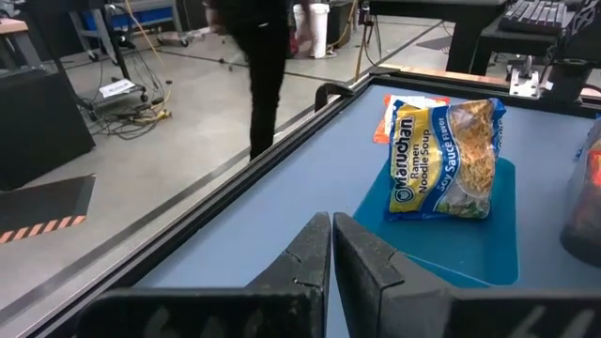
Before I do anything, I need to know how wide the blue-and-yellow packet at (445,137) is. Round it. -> Something like 11 centimeters.
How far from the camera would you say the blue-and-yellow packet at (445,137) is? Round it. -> Looks like 32 centimeters.
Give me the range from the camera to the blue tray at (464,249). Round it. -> Maybe 31 centimeters.
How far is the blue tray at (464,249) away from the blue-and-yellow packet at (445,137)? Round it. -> 12 centimeters
